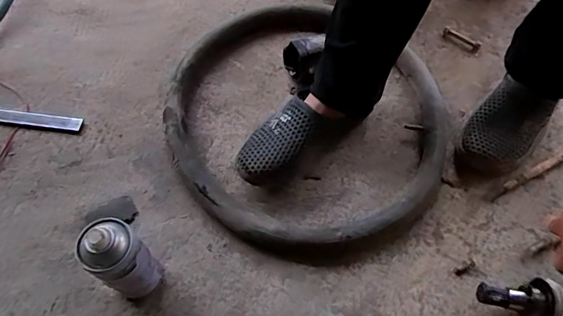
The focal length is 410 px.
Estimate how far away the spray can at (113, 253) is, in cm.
51.8
